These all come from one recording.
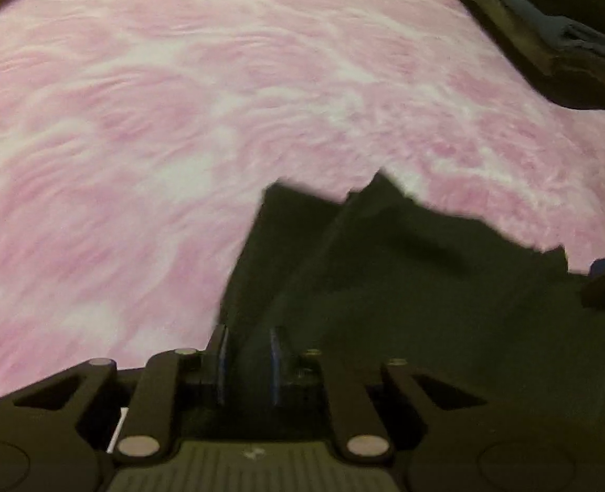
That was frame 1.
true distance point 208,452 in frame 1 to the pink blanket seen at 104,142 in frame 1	10.1 in
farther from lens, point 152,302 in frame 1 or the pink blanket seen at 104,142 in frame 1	the pink blanket seen at 104,142 in frame 1
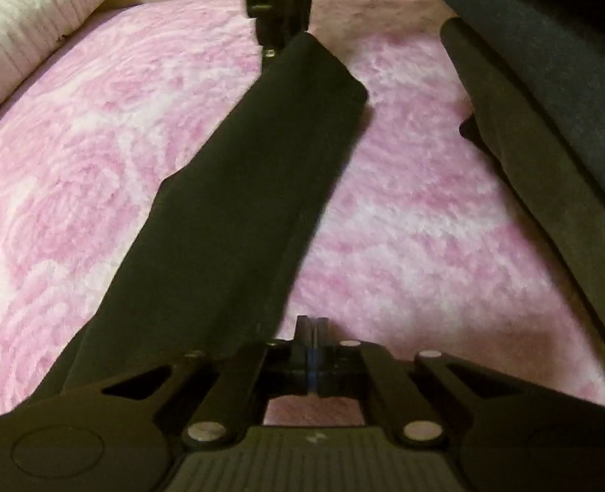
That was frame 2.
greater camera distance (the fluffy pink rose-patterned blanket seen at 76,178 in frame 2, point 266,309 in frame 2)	the fluffy pink rose-patterned blanket seen at 76,178 in frame 2
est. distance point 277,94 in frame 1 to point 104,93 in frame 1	5.7 in
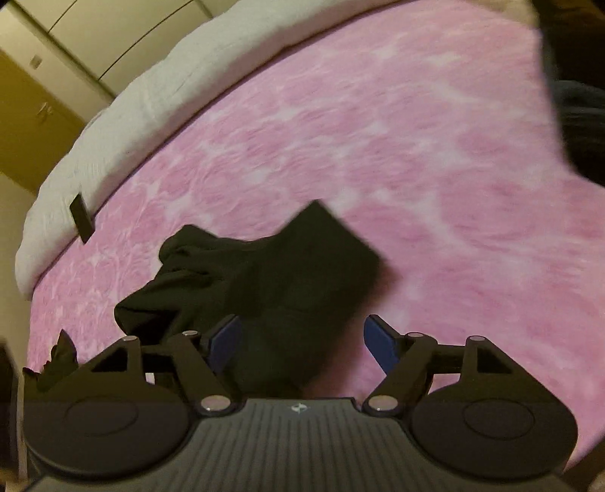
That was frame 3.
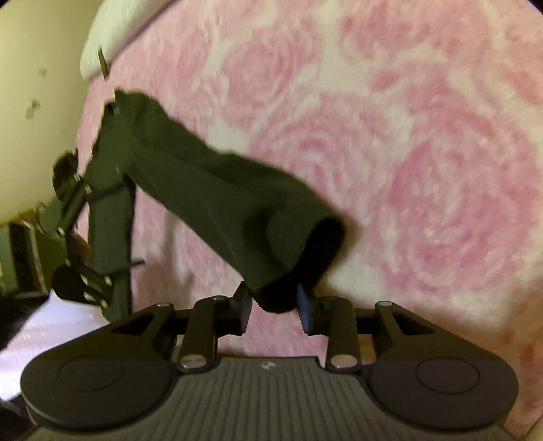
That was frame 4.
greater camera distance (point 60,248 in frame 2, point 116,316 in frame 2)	point 60,248 in frame 2
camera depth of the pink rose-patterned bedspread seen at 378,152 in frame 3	15.7 in
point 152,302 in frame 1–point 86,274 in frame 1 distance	1.8 in
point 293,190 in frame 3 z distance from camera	17.2 in
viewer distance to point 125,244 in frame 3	23.4 in
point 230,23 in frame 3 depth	23.9 in
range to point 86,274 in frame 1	8.2 in
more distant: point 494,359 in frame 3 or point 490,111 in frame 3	point 490,111 in frame 3
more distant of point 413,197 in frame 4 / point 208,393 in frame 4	point 413,197 in frame 4
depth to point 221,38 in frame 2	12.7 in
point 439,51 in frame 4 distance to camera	4.4 in
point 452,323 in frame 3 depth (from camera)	10.5 in
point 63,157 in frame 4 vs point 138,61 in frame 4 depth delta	24.6 in
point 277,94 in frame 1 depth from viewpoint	12.1 in
